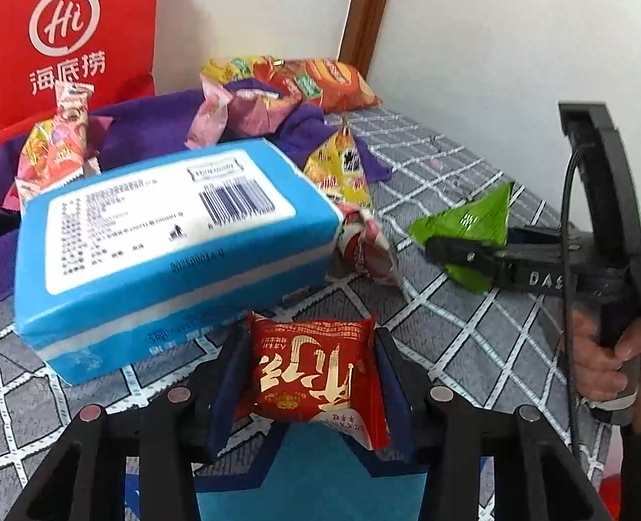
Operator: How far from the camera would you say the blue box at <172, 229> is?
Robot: 117 mm.
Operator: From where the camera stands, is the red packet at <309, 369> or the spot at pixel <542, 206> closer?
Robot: The red packet at <309, 369>.
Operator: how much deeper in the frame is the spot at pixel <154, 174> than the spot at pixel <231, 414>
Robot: 57 mm.
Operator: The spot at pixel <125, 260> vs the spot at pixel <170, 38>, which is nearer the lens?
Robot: The spot at pixel <125, 260>.
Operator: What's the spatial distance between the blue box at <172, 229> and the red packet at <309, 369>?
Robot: 78 mm.
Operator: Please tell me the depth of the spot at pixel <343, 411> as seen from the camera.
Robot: 95 mm.
